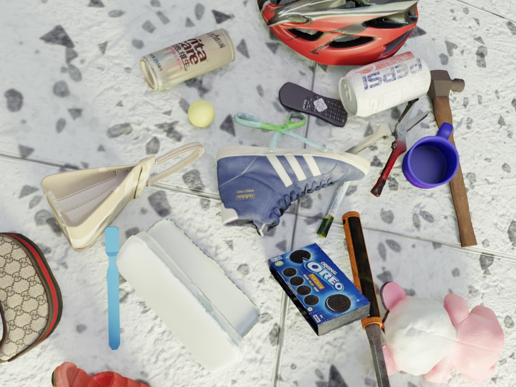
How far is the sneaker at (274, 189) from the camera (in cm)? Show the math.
Edges: (216, 164), (369, 170)
Real span parallel to the image plane ≈ 22.4 cm
Span in the image = √((369 − 216)² + (170 − 164)²) = 153 px
Focal length ≈ 490 px
Depth = focal length × real span / span in the image = 490 × 22.4 / 153 = 71.7 cm
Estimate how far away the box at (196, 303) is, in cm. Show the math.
Edges: (130, 236), (240, 359)
Real span parallel to the image plane ≈ 22.4 cm
Span in the image = √((240 − 130)² + (359 − 236)²) = 165 px
Depth = focal length × real span / span in the image = 490 × 22.4 / 165 = 66.5 cm
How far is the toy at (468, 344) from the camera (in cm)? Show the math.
Edges: (383, 346), (503, 345)
Real span parallel to the image plane ≈ 18.5 cm
Span in the image = √((503 − 383)² + (346 − 345)²) = 120 px
Depth = focal length × real span / span in the image = 490 × 18.5 / 120 = 75.5 cm
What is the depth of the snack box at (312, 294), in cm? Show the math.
Edges: (293, 250), (348, 324)
Real span parallel to the image plane ≈ 12.9 cm
Span in the image = √((348 − 293)² + (324 − 250)²) = 92 px
Depth = focal length × real span / span in the image = 490 × 12.9 / 92 = 68.7 cm
